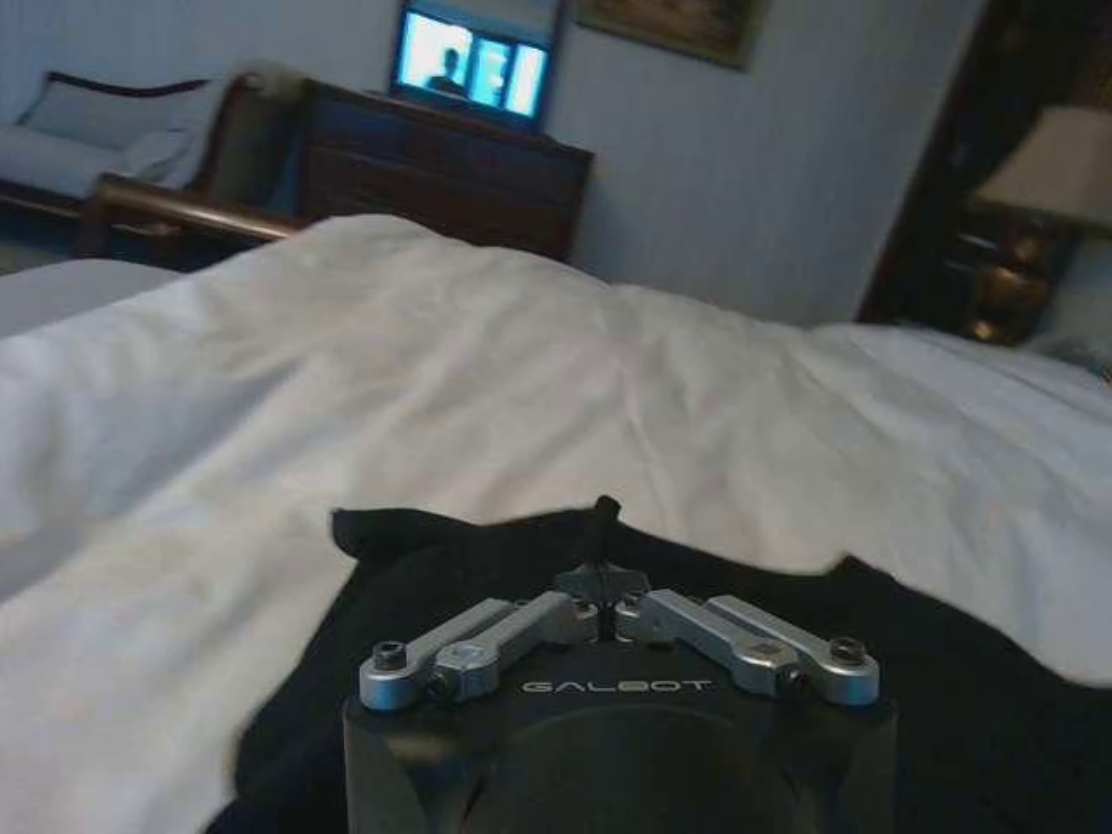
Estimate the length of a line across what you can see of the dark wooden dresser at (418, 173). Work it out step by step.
Real span ≈ 110.9 cm
Edge pixels: (302, 147), (578, 209)
Span in the image = √((578 − 302)² + (209 − 147)²) = 283 px
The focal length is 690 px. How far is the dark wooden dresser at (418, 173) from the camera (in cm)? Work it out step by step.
Distance from the camera = focal length × real span ÷ span in the image = 690 × 110.9 ÷ 283 = 270.4 cm
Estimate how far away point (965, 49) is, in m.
3.048
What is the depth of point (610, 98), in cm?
311.0
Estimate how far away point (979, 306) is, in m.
2.230
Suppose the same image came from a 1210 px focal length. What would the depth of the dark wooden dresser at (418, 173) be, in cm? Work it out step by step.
Distance from the camera = focal length × real span ÷ span in the image = 1210 × 110.9 ÷ 283 = 474.2 cm
